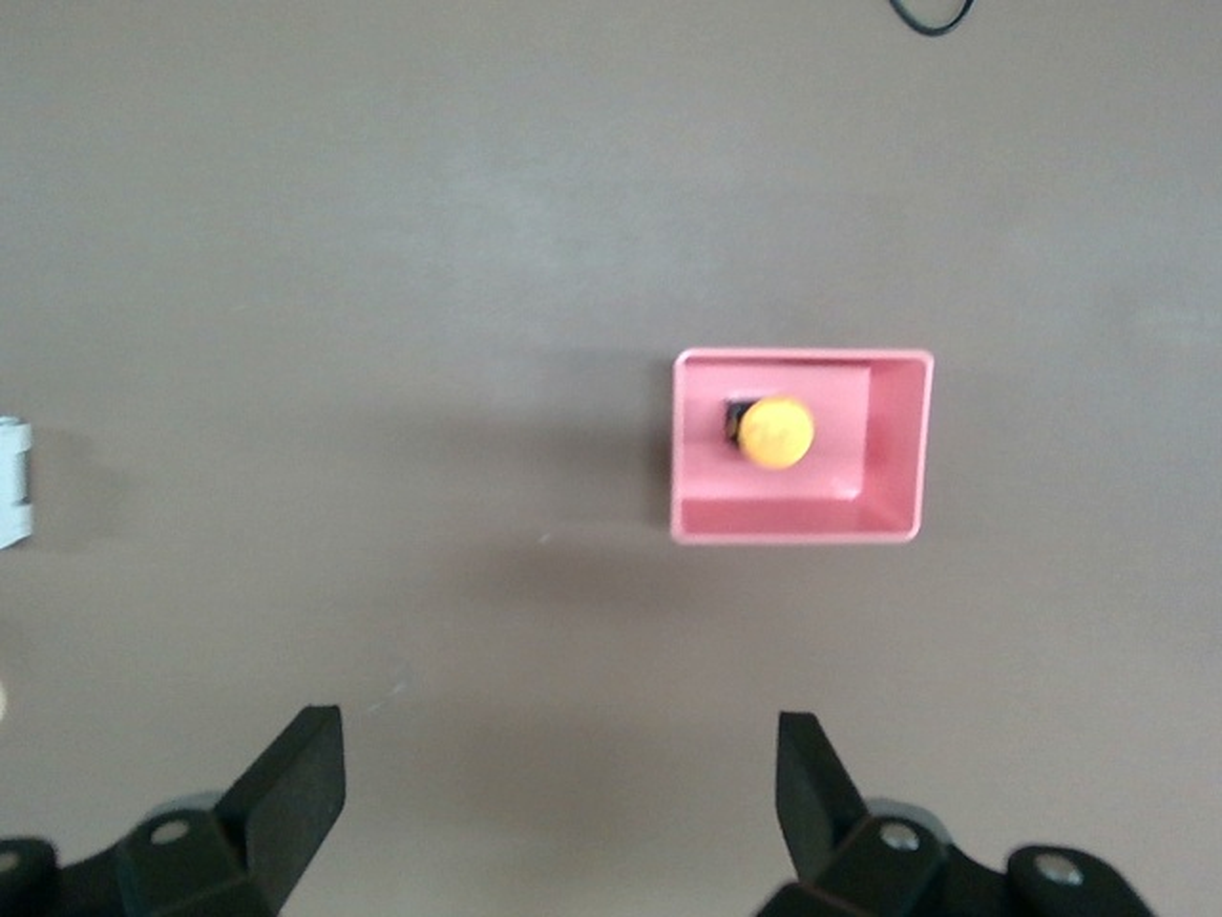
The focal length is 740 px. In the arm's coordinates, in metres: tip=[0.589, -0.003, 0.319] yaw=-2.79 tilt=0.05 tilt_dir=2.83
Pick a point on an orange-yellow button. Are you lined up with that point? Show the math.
Orange-yellow button: at (774, 438)
Going straight down, the gripper lands at: (573, 480)
Gap right in the image ≈ 0.109 m
Gap up in the image ≈ 0.035 m
Image right, in the arm's axes = (cos(yaw), sin(yaw)) = (cos(-2.79), sin(-2.79)) = (-0.939, -0.344)
Image up, in the arm's axes = (-sin(yaw), cos(yaw)) = (0.344, -0.939)
Move = gap right · image right + gap up · image up = 0.109 · (-0.939, -0.344) + 0.035 · (0.344, -0.939) = (-0.090, -0.070) m
Target = tip + move = (0.589, -0.003) + (-0.090, -0.070) = (0.499, -0.073) m
Length of the move = √((-0.090)² + (-0.070)²) = 0.114 m
Lined up (within 0.02 m)? 0.114 ≥ 0.02, so no
